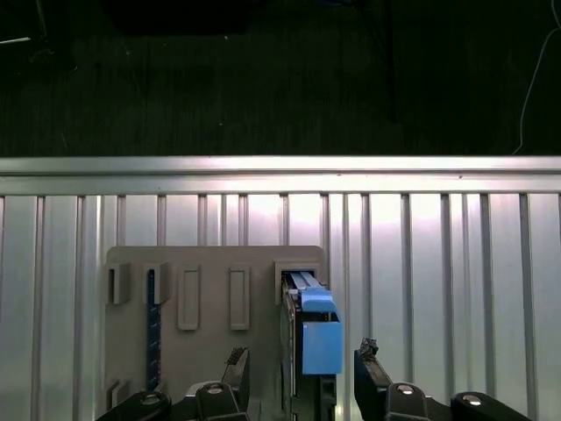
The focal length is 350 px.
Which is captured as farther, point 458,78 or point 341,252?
point 458,78

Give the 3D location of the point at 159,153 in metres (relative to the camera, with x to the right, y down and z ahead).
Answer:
(-0.398, -0.198, 1.132)

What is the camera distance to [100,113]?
3.734 ft

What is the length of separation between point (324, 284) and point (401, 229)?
0.303 ft

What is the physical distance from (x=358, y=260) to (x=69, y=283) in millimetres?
279

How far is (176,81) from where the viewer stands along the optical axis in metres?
1.15

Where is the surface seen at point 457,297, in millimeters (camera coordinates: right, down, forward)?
(172, 81, 335)

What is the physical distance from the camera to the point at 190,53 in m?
1.16

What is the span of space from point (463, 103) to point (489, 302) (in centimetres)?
102.2

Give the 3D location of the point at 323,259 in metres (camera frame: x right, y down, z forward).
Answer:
(0.040, 0.042, 0.330)

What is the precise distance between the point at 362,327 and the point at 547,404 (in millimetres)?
191

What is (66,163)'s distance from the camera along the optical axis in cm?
33.5

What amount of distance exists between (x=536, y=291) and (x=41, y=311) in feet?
1.57

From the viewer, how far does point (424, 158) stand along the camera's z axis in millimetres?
341

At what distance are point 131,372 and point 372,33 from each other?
1226 mm

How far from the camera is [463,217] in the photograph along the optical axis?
340 mm

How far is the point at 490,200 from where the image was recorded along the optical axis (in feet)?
1.12

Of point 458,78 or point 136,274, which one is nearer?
point 136,274

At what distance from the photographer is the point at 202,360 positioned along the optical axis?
1.053 ft

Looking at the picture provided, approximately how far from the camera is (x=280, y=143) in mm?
1132

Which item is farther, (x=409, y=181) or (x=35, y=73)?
(x=35, y=73)
